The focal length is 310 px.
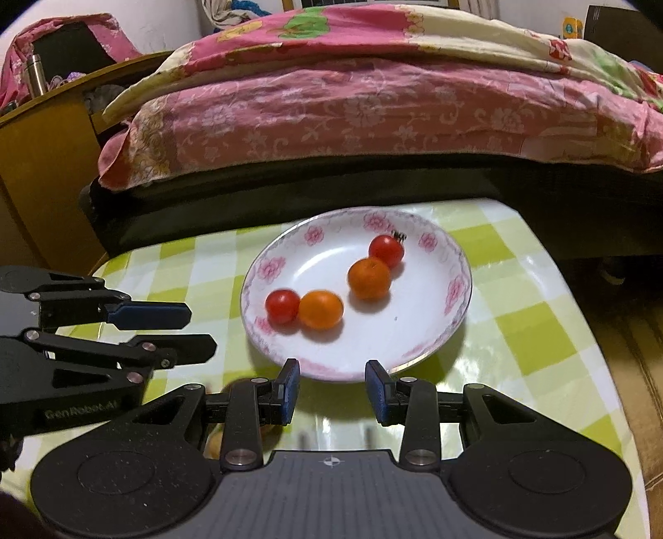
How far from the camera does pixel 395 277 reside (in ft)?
0.865

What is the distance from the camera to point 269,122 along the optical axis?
0.290 meters

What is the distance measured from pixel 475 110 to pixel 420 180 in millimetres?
108

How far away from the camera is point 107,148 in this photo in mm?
314

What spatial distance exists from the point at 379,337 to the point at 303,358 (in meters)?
0.059

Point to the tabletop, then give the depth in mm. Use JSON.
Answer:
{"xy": [531, 327], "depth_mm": 209}

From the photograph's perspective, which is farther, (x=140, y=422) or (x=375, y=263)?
(x=375, y=263)

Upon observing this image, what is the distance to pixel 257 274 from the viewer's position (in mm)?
265

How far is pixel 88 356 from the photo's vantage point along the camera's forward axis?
10.2 centimetres

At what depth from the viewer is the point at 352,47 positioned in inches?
10.23

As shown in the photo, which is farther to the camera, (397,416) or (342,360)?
(342,360)

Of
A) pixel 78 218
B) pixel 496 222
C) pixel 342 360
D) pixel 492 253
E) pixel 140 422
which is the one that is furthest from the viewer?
pixel 78 218

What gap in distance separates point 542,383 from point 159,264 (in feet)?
1.366

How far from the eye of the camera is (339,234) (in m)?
0.302

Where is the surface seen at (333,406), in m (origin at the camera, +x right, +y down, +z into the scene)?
(0.000, 0.078, 0.202)

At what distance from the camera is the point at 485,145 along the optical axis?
0.937 ft

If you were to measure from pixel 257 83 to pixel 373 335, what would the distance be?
0.298 meters

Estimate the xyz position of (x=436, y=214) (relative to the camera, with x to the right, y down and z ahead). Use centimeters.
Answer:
(11.3, -8.5, 31.5)
